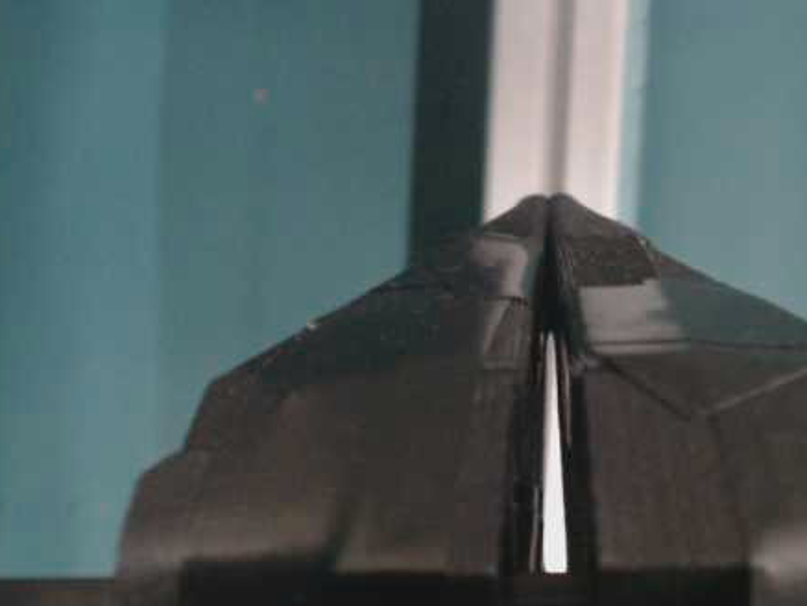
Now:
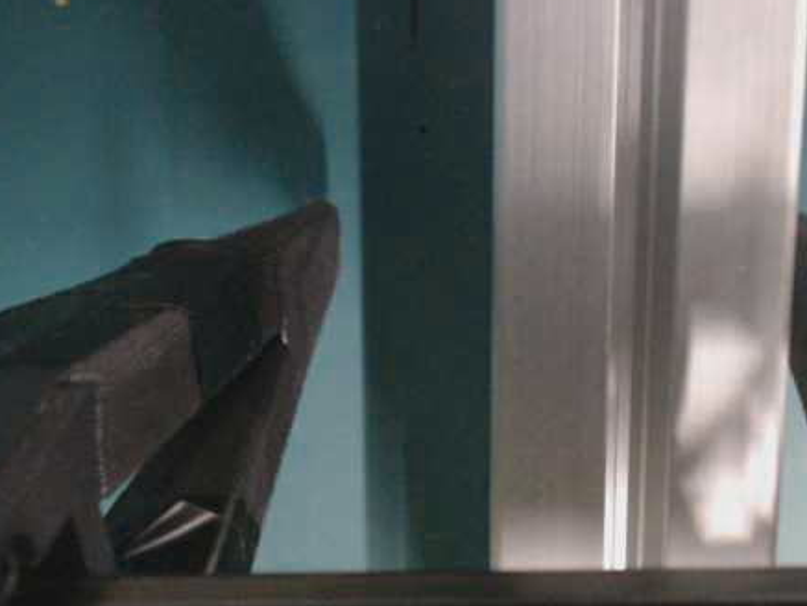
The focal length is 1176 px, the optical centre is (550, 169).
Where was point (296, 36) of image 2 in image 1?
[378, 121]
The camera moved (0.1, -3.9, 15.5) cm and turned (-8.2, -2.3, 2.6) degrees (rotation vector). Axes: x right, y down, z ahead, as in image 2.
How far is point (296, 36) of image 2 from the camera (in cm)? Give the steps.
Same point in image 1: (378, 121)
Lens distortion: small
Corrected for the turn = (378, 121) rotated by (8.2, 2.3, -2.6) degrees = (418, -42)
Shift in x = 418 − 296 = 122 px
Pixels from centre = 418 − 550 = -132 px
Depth = (focal length × move right − pixels from centre × move ahead) ÷ shift = (1176 × 0.1 − (-132) × 15.5) ÷ 122 = (117.6 − (-2046)) ÷ 122 = 2163.6 ÷ 122 = 17.7 cm
